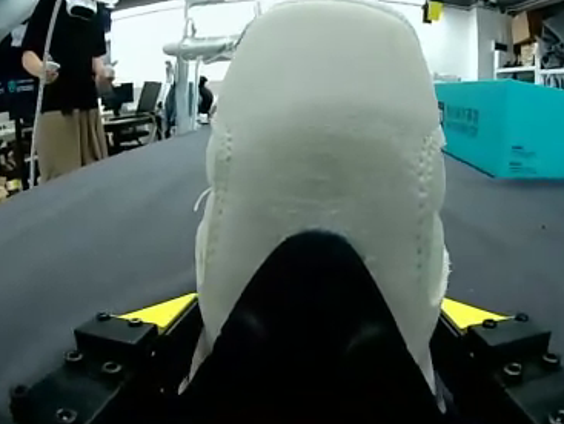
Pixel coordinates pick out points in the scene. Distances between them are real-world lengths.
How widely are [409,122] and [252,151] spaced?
0.037 metres

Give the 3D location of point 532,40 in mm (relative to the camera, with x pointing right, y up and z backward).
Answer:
(3503, 2369, -3051)

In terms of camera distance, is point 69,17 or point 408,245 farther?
point 69,17

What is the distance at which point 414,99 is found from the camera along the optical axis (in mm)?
68

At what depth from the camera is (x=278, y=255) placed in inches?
2.79

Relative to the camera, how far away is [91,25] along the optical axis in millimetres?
1179

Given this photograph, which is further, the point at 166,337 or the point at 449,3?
the point at 449,3

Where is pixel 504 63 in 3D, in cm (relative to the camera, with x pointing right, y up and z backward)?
(345.9, 227.7, -377.7)

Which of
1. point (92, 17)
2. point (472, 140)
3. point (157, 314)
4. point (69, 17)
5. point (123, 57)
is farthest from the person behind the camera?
point (123, 57)

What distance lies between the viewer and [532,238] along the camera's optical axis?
7.78 inches

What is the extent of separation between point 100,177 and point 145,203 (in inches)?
6.62

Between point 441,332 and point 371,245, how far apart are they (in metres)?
0.043

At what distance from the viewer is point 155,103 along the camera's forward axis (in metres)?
2.177

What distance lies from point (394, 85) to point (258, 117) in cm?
3.2

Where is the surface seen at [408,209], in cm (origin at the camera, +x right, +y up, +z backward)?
(2.9, 0.0, -7.0)

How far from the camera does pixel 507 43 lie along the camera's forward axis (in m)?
3.740

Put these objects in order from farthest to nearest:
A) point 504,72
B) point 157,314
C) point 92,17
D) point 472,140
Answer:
point 504,72
point 92,17
point 472,140
point 157,314

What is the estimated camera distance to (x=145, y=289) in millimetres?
167

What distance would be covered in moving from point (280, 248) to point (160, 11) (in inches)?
232.20

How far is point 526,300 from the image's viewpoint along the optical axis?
134mm

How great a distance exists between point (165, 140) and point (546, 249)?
0.798 meters

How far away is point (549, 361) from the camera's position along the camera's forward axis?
0.053 m

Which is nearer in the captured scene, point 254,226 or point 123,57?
point 254,226
